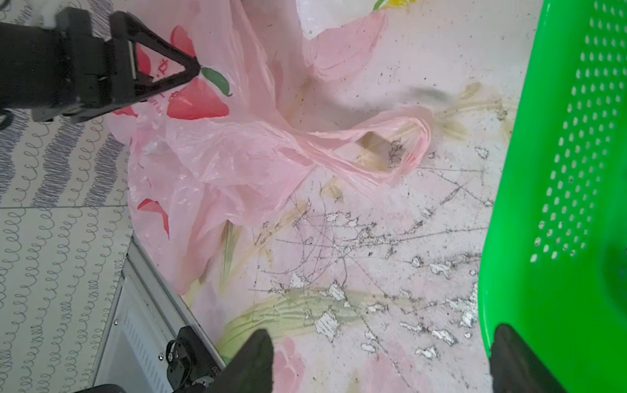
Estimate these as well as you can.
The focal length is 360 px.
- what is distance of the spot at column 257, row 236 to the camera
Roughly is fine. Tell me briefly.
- Roughly 43 cm from the viewpoint.
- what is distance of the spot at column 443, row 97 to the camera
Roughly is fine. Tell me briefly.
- Roughly 27 cm from the viewpoint.
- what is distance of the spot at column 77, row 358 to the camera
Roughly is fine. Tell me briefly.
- Roughly 71 cm from the viewpoint.
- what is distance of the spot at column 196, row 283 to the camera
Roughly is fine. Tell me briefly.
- Roughly 52 cm from the viewpoint.
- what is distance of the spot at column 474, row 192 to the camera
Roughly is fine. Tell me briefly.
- Roughly 25 cm from the viewpoint.
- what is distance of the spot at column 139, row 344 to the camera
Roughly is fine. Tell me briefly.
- Roughly 62 cm from the viewpoint.
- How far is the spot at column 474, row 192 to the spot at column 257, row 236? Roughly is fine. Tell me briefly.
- Somewhere around 26 cm.
